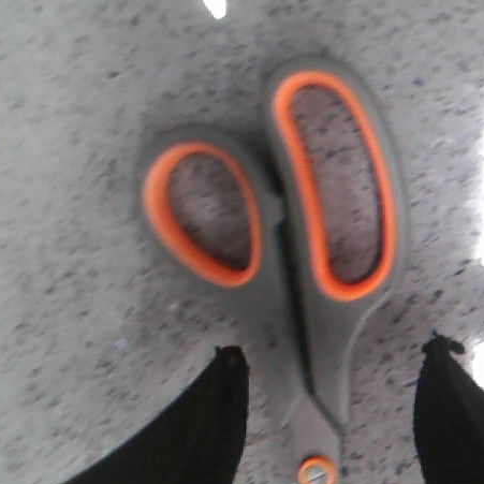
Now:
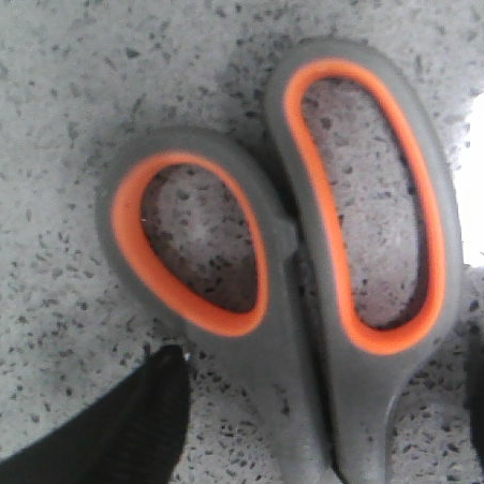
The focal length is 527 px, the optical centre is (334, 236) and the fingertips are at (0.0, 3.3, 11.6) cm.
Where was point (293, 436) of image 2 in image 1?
[277, 365]
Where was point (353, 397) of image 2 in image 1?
[324, 335]
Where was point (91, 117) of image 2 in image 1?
[127, 118]
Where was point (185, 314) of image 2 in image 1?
[198, 271]
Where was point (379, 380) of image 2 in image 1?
[343, 320]
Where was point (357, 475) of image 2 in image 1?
[326, 397]
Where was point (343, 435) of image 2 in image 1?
[316, 365]
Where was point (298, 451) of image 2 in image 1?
[281, 378]
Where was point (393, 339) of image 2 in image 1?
[354, 288]
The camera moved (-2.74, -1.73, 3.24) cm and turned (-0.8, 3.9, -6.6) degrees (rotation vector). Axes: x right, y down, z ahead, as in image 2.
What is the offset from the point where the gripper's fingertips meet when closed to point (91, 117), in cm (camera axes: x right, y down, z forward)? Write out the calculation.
In image 1: (127, 118)
Lens distortion: small
Without the rotation = (127, 118) rotated by (0.8, -3.9, 6.6) degrees = (100, 81)
Shift in y = 81 − 117 = -36 px
Pixels from centre = 81 − 236 = -155 px
Depth = (focal length × move down − pixels from centre × move ahead) ÷ shift = (527 × (-1.73) − (-155) × 3.24) ÷ (-36) = (-911.71 − (-502.2)) ÷ (-36) = -409.51 ÷ (-36) = 11.4 cm
Right of the camera = (x − centre x) × depth ÷ focal length = (91 − 334) × 11.4 ÷ 527 = -5.3 cm
Down from the camera = (y − centre y) × depth ÷ focal length = (117 − 236) × 11.4 ÷ 527 = -2.6 cm
Offset = (right, down, depth) − fingertips = (-5.3, -2.6, 11.4) − (0.0, 3.3, 11.6) = (-5.3, -5.9, -0.2) cm
Would the fingertips close on that exact spot? no
